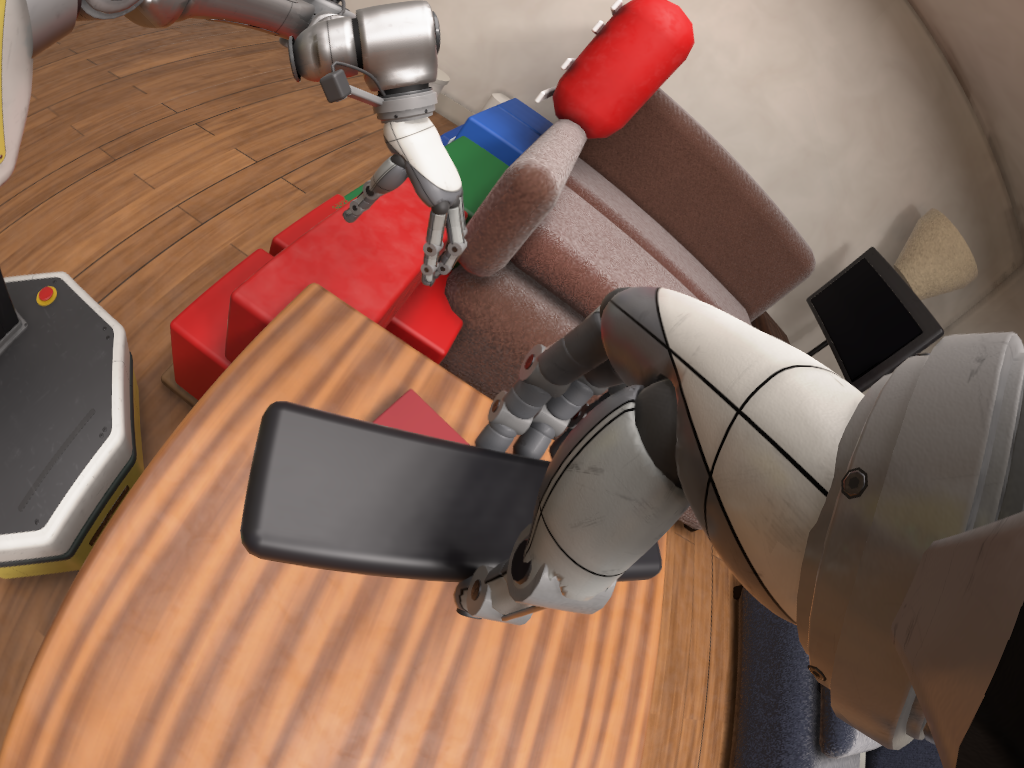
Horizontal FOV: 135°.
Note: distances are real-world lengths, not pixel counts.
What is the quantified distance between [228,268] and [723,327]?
1.311 meters

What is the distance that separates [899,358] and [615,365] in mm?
2280

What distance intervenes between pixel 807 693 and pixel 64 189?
2941mm

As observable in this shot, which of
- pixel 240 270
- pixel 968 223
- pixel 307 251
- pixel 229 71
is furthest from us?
pixel 968 223

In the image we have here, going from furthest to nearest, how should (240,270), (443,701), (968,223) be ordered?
(968,223) → (240,270) → (443,701)

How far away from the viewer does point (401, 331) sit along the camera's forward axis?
0.973 m

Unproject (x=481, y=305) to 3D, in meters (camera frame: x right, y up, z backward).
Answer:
(-0.075, 0.194, -1.061)

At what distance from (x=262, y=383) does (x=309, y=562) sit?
0.457 meters

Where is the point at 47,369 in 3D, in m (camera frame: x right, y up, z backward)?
(-0.780, 0.024, -0.430)

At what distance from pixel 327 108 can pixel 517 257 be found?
5.102 ft

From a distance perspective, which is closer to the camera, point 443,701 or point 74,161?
point 443,701

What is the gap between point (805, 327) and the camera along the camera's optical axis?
2.743 m

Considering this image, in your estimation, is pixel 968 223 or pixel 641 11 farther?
pixel 968 223

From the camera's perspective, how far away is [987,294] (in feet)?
6.319

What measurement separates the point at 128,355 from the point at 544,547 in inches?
34.93

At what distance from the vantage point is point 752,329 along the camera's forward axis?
0.082 meters

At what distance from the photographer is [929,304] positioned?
2225mm

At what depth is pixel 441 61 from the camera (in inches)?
84.44

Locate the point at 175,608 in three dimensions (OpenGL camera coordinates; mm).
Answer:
(-341, -227, -306)

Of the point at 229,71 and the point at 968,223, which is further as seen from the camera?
the point at 968,223

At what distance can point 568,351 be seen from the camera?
156 millimetres

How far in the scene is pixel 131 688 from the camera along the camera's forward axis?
0.753 ft

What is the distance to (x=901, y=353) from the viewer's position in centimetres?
148.9
